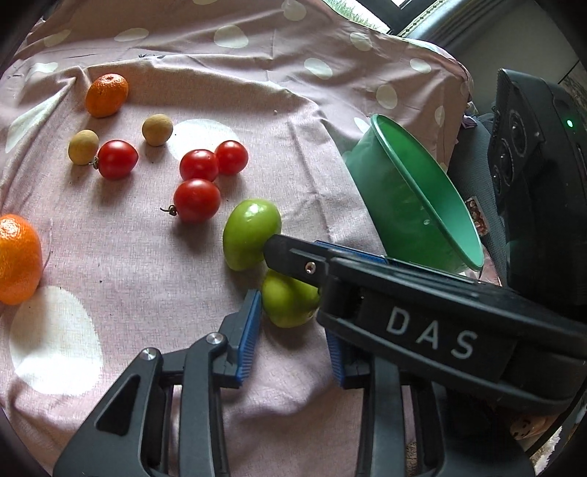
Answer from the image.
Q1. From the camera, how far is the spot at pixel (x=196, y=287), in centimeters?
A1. 11.8

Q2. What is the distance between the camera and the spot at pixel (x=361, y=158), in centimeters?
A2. 19.4

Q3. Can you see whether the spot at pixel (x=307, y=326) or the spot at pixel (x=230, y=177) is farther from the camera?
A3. spot at pixel (x=230, y=177)

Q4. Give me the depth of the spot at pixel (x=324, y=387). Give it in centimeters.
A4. 9.1

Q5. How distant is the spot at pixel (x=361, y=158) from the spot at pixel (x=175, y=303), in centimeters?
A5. 19.0

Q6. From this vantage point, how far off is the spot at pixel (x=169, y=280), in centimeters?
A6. 11.2

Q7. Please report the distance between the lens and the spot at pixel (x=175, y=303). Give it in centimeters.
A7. 10.7

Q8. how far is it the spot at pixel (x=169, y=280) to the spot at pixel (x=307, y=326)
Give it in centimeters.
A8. 8.6

